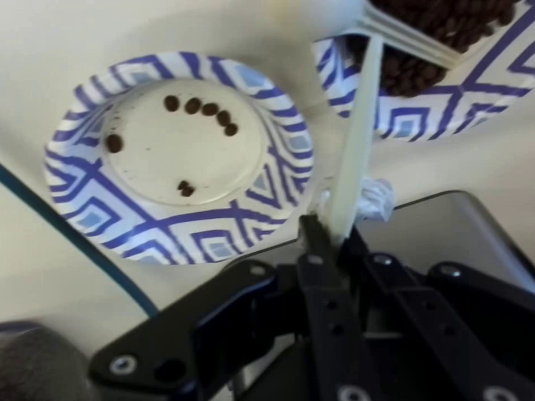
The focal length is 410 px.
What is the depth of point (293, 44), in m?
0.23
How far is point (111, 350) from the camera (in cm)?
8.8
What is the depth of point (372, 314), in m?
0.12
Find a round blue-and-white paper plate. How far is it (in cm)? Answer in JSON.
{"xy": [165, 226], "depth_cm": 28.5}
